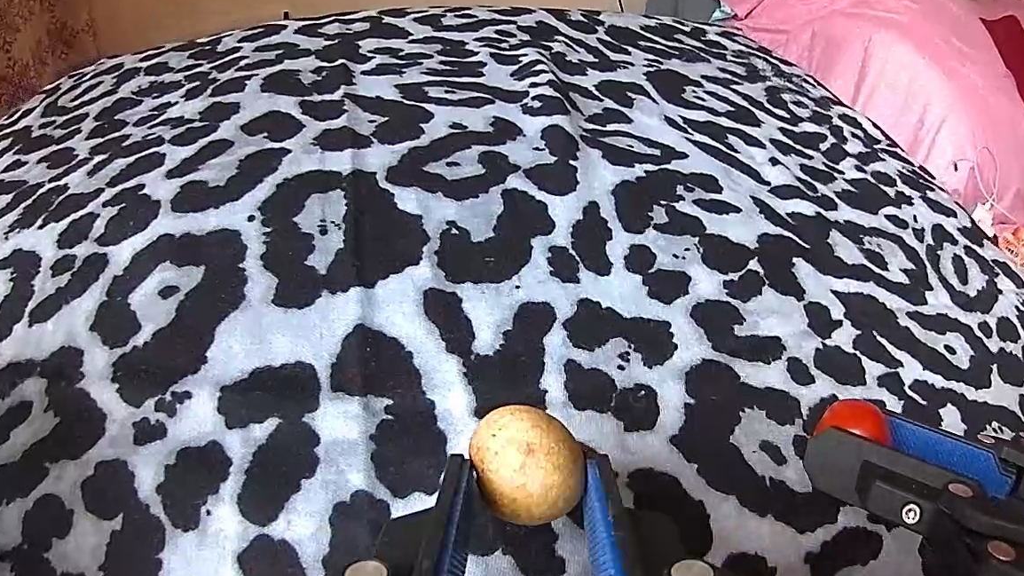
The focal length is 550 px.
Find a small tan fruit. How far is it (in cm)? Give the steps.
Location: (527, 461)
Edges: (511, 406), (548, 521)
Apparent span = sqrt((548 - 511)**2 + (521 - 406)**2) = 121 px
Real span ~ 2.7 cm
Distance from the camera = focal length * real span / apparent span = 550 * 2.7 / 121 = 12.3 cm
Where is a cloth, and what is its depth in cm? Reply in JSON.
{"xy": [216, 301], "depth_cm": 17.9}
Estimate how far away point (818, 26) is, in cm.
105.7
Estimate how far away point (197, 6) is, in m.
1.097
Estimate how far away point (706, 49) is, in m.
0.411
